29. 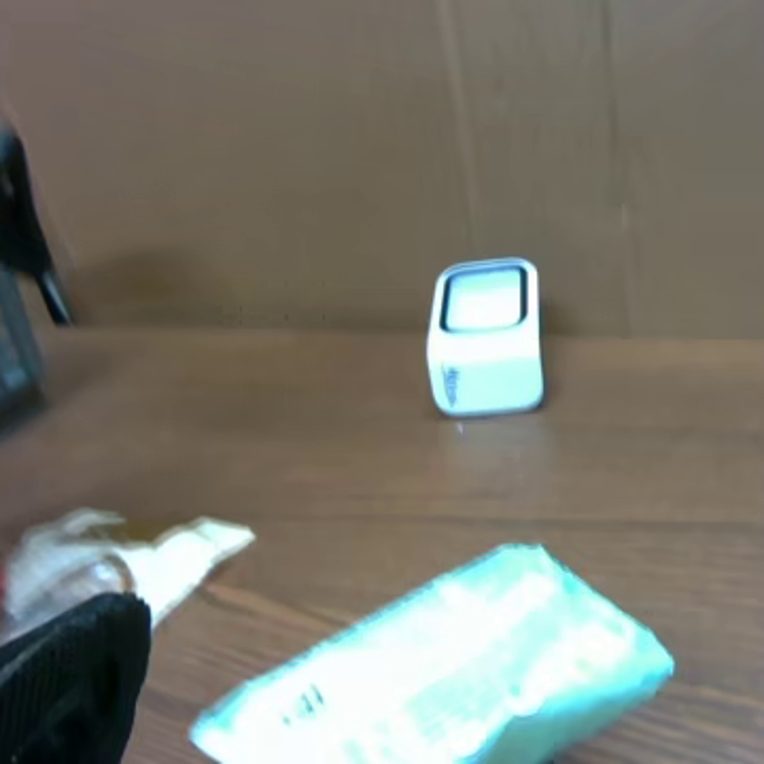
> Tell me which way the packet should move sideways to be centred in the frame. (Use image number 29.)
Left.
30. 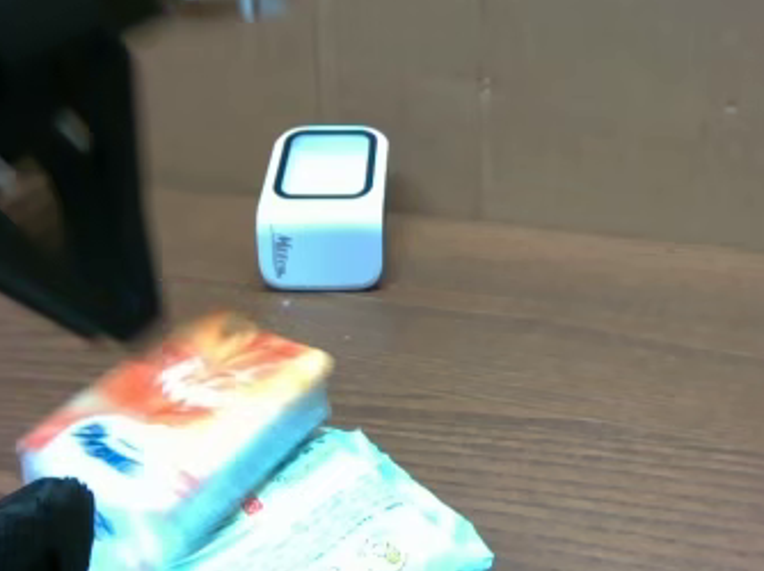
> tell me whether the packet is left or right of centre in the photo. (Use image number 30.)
Left.
